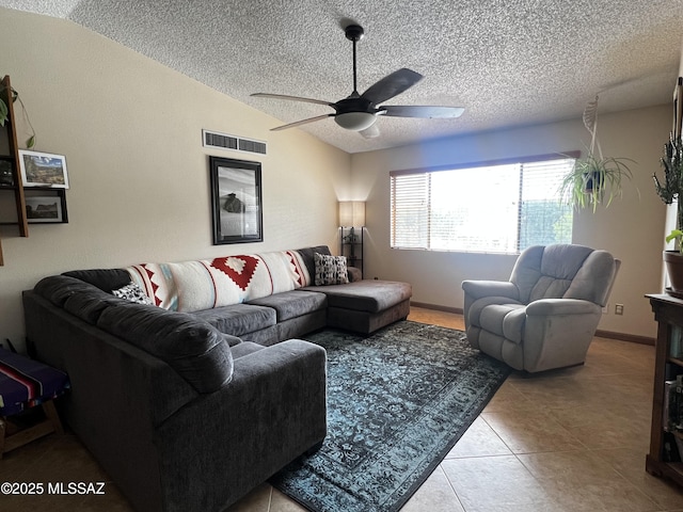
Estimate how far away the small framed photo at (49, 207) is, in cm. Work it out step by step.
Edge pixels: (25, 208), (67, 208)
Actual span ~ 31.3 cm
Span in pixels = 67 - 25 = 42 px
Focal length ~ 340 px
Distance = focal length * actual span / span in pixels = 340 * 31.3 / 42 = 253.4 cm
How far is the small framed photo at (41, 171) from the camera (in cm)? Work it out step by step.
Edge pixels: (20, 170), (67, 170)
Actual span ~ 35.1 cm
Span in pixels = 67 - 20 = 47 px
Distance = focal length * actual span / span in pixels = 340 * 35.1 / 47 = 253.9 cm
